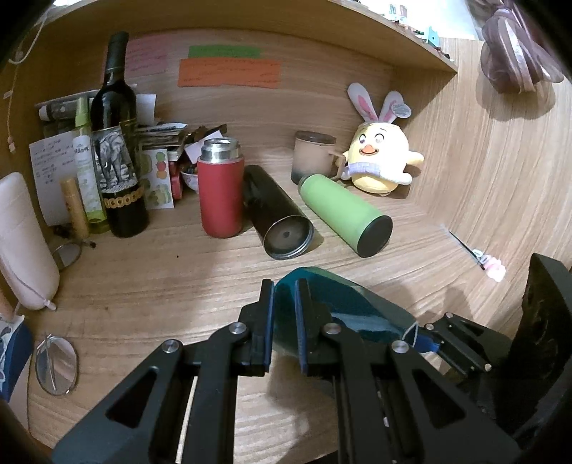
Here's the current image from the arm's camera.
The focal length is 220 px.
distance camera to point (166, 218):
12.6in.
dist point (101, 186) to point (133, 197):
2.1in.
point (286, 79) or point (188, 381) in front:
Point (188, 381).
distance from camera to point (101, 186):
8.4in.
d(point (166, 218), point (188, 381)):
12.3in.
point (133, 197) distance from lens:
9.7in.
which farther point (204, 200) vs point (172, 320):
Point (204, 200).
